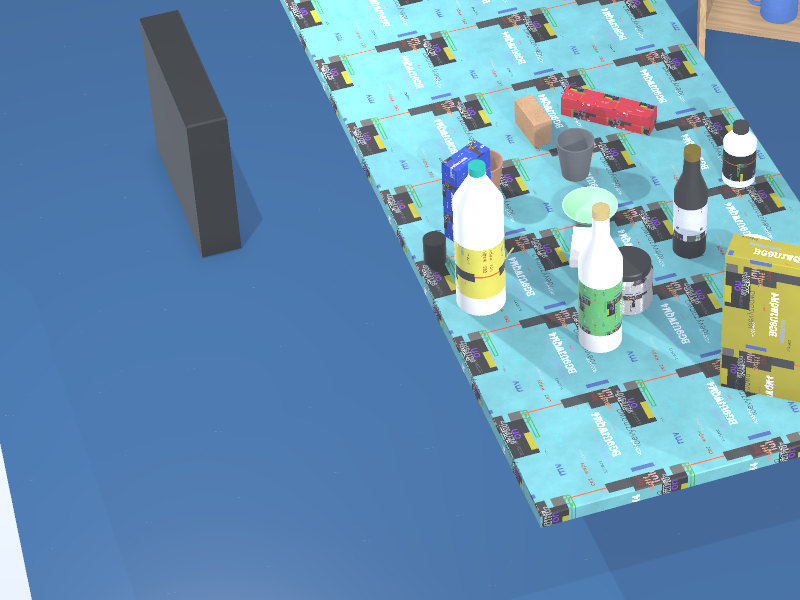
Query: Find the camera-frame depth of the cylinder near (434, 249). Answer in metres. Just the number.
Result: 5.05
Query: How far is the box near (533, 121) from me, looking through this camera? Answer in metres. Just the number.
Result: 5.28
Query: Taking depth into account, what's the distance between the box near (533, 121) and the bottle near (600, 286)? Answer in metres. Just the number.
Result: 0.59
